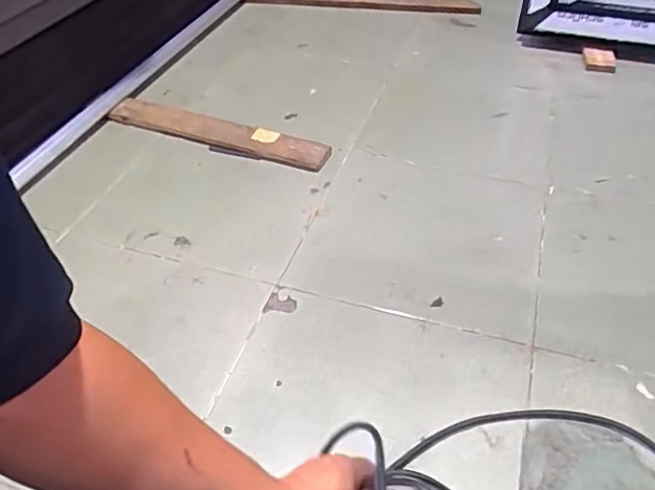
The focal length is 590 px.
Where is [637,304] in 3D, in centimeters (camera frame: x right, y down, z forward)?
(50.9, 9.7, 95.5)

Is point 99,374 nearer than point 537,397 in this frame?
Yes

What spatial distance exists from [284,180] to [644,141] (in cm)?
95.2

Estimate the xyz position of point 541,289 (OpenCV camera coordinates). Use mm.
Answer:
(362, 75, 986)

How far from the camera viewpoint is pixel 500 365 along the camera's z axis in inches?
33.38

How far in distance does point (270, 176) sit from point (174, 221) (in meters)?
0.223

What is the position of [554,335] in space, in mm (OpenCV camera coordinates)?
(345, 138, 891)

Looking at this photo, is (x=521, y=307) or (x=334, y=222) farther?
(x=334, y=222)

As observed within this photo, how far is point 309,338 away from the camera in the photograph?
0.894m

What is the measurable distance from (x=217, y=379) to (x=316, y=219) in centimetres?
37.8

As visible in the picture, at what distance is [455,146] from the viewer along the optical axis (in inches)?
58.07

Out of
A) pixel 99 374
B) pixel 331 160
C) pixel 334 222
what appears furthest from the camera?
pixel 331 160

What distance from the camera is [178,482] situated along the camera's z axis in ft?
1.401

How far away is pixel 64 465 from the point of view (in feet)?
1.306

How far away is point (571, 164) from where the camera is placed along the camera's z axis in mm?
1519

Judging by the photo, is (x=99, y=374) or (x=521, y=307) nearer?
(x=99, y=374)

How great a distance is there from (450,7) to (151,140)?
113.0cm

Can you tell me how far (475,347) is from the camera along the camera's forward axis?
34.48 inches

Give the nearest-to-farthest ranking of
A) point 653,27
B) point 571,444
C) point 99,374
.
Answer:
point 99,374
point 571,444
point 653,27

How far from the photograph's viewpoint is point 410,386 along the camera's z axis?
2.667 feet

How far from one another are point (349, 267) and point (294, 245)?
0.372 ft

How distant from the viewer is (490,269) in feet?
3.318

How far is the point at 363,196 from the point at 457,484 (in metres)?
0.607
